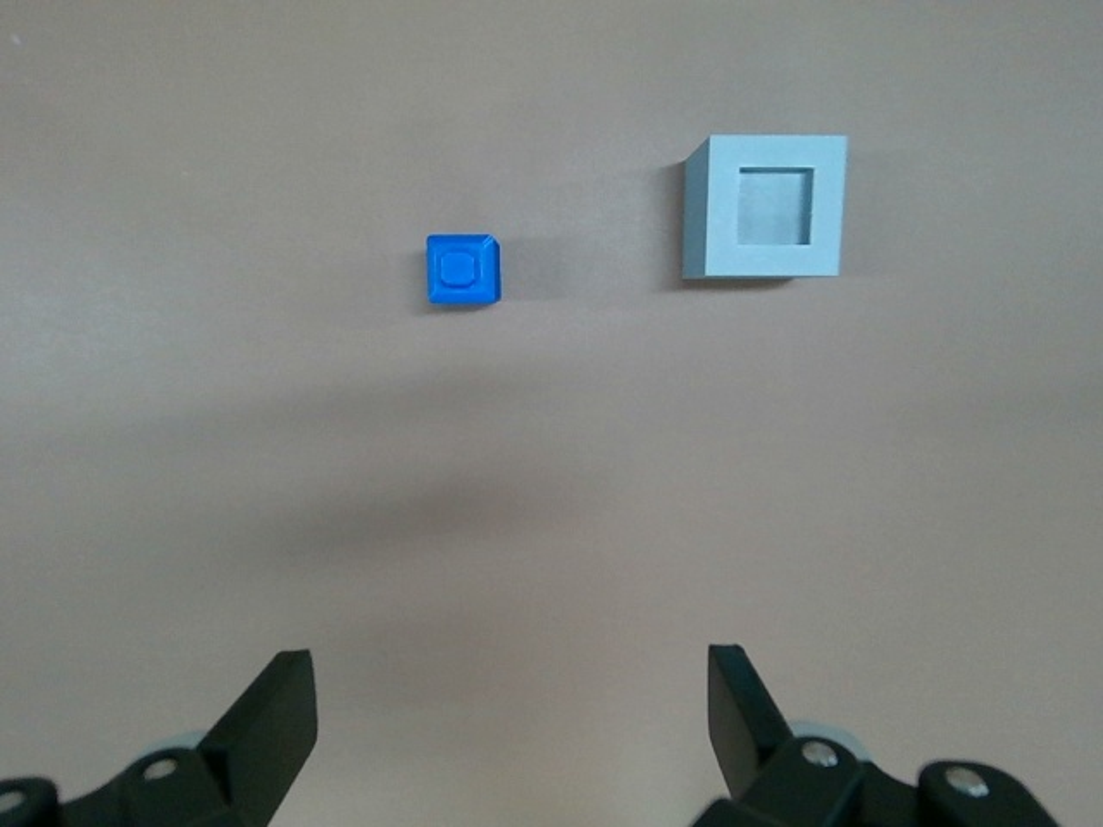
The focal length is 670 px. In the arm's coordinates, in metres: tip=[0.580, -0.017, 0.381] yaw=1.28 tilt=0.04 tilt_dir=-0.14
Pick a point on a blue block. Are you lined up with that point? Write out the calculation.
Blue block: pixel (764, 193)
Where the gripper would land: (545, 399)
Gap right in the image ≈ 0.151 m
Gap up in the image ≈ 0.144 m
Image right, in the arm's axes = (cos(yaw), sin(yaw)) = (cos(1.28), sin(1.28)) = (0.287, 0.958)
Image up, in the arm's axes = (-sin(yaw), cos(yaw)) = (-0.958, 0.287)
Move = gap right * image right + gap up * image up = 0.151 * (0.287, 0.958) + 0.144 * (-0.958, 0.287) = (-0.095, 0.186) m
Target = tip + move = (0.580, -0.017) + (-0.095, 0.186) = (0.485, 0.169) m
Distance to move = sqrt((-0.095)^2 + 0.186^2) = 0.209 m
Lined up (within 0.02 m)? 0.209 >= 0.02, so no
